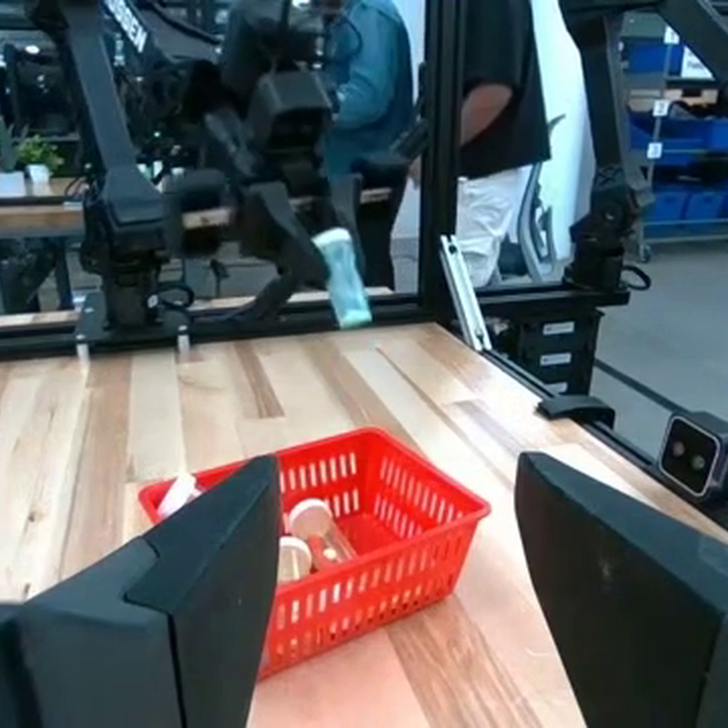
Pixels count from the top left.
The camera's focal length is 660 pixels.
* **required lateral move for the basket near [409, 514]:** right
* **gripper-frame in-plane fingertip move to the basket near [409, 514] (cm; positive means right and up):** [2.7, -15.5]
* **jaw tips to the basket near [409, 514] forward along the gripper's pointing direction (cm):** 23.8
